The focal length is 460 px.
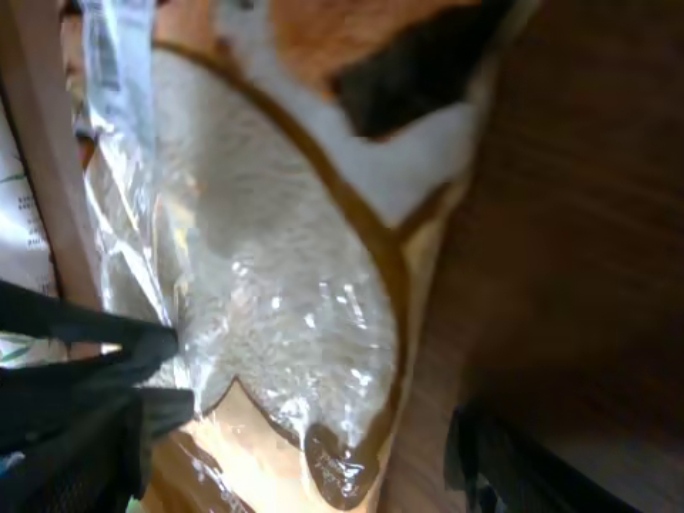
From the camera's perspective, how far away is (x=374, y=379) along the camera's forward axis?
11.2cm

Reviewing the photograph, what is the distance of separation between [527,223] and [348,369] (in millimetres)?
56

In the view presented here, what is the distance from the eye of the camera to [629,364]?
0.079 m

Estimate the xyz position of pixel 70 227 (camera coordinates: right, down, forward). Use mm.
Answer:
(-138, -15, 222)

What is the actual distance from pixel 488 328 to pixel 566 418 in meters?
0.020

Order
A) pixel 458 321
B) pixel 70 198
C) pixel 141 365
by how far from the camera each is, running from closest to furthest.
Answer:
pixel 458 321
pixel 141 365
pixel 70 198

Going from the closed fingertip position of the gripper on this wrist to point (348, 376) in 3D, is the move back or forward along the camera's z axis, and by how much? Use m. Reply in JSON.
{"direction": "forward", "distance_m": 0.021}

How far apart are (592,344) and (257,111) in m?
0.085

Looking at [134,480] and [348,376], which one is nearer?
[134,480]

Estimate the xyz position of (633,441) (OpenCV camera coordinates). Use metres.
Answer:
(0.048, 0.031, 0.082)

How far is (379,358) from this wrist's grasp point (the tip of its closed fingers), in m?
0.026

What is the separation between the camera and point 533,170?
79 mm

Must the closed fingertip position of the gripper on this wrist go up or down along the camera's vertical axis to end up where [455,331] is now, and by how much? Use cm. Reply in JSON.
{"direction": "up", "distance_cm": 1.9}

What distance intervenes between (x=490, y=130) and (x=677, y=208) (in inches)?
1.14

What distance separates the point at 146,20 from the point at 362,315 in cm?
10.0

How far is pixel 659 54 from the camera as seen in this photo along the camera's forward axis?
0.215ft

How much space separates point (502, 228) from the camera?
8.5 centimetres

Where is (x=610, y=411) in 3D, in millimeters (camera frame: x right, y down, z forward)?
(45, 26, 83)

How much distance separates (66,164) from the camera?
0.204m

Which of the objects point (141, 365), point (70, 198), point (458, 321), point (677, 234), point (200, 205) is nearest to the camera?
point (677, 234)

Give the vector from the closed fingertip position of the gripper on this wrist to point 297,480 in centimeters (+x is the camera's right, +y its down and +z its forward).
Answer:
(-0.4, 3.3, 4.3)

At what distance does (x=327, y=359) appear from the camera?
0.118 metres

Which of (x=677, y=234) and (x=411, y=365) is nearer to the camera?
(x=677, y=234)

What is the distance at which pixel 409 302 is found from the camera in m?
0.102

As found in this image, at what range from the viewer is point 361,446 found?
0.393ft

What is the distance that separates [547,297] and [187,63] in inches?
4.05

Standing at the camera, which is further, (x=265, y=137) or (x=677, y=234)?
(x=265, y=137)
